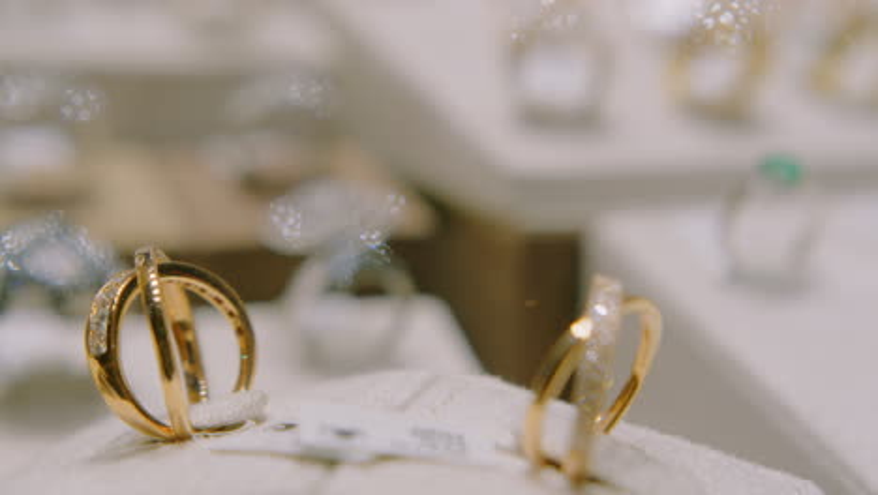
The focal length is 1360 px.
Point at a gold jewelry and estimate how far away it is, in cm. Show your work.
Location: (590, 374)
Edge pixels: (548, 464), (627, 297)
Size in pixels = √((627 − 548)² + (464 − 297)²) = 185 px
True size ≈ 1.9 cm
Distance = focal length × true size ÷ size in pixels = 1360 × 1.9 ÷ 185 = 14.0 cm
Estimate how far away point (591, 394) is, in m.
0.141
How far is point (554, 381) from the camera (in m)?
0.138
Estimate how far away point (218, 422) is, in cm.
15.9
